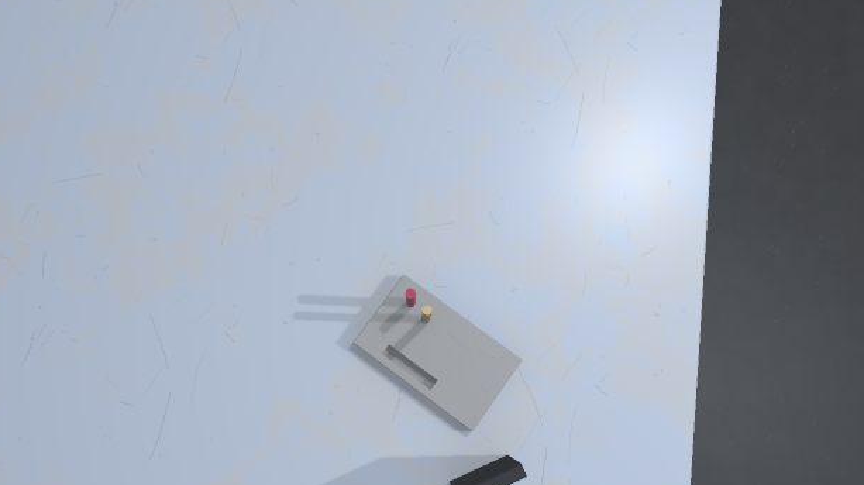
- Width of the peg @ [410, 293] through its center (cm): 0.6
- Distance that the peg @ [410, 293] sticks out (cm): 3.9
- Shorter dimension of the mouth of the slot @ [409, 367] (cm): 0.8
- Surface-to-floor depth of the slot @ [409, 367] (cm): 0.6
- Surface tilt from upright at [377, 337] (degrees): 90
